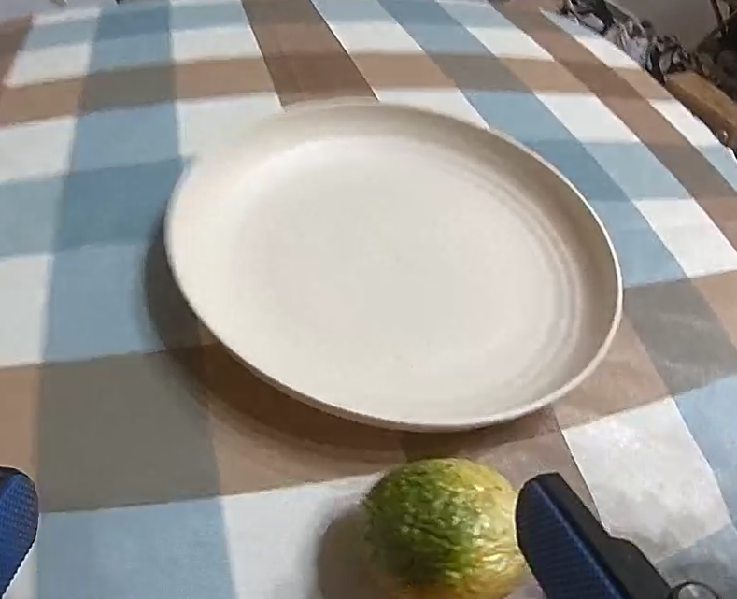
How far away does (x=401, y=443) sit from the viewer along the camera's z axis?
22.4 cm

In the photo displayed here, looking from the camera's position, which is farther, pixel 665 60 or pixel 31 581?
pixel 665 60

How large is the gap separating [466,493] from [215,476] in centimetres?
9.5

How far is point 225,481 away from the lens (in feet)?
0.657

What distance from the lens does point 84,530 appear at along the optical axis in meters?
0.176

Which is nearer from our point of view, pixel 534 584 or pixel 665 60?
pixel 534 584

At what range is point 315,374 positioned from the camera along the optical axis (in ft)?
0.754

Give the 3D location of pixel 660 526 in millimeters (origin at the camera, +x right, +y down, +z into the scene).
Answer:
(130, 95, 212)

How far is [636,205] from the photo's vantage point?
14.38 inches

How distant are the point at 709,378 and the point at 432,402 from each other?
16.5cm

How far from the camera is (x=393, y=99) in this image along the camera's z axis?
1.326 feet

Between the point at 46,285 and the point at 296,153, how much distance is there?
0.156m

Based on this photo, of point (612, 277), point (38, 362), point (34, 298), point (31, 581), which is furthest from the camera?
point (612, 277)

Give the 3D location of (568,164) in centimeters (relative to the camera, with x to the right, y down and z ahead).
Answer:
(14.4, -9.4, 38.3)

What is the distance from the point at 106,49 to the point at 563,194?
15.00 inches

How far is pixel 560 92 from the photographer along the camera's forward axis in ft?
1.528

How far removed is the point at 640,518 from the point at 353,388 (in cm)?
13.8

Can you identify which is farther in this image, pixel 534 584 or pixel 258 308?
pixel 258 308

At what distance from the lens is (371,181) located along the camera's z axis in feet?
1.051

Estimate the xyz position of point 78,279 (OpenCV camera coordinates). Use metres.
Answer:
(-0.138, -0.010, 0.251)

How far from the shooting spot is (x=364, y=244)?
0.290 m

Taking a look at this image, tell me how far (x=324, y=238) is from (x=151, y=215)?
94 millimetres

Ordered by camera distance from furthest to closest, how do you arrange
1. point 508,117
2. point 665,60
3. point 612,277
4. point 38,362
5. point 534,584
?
point 665,60 → point 508,117 → point 612,277 → point 38,362 → point 534,584
